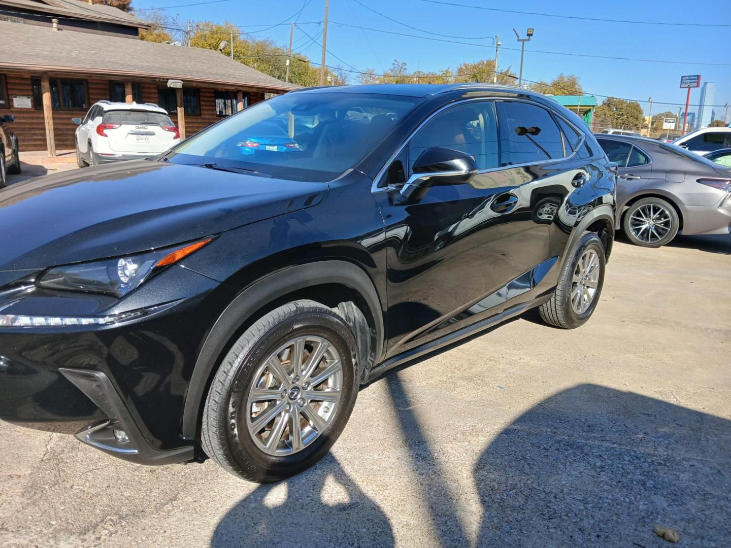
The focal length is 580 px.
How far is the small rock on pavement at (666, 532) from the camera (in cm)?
242.8
